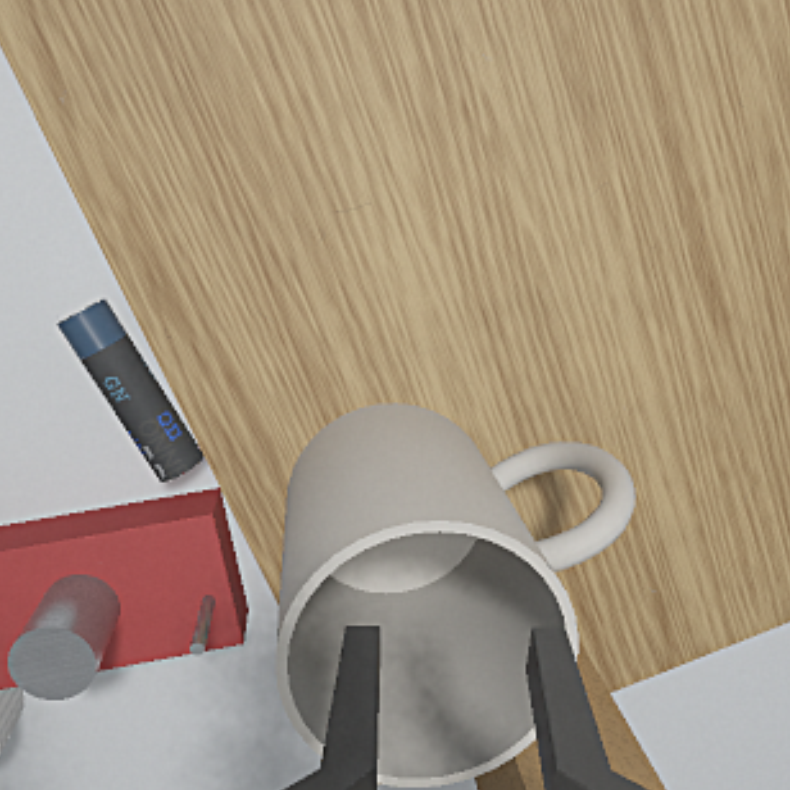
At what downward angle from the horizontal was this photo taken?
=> 74°
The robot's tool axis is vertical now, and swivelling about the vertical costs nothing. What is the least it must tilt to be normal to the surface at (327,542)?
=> 90°
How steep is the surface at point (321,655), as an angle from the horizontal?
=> 90°
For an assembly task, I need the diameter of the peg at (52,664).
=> 0.03 metres
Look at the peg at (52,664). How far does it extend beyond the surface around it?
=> 0.04 metres
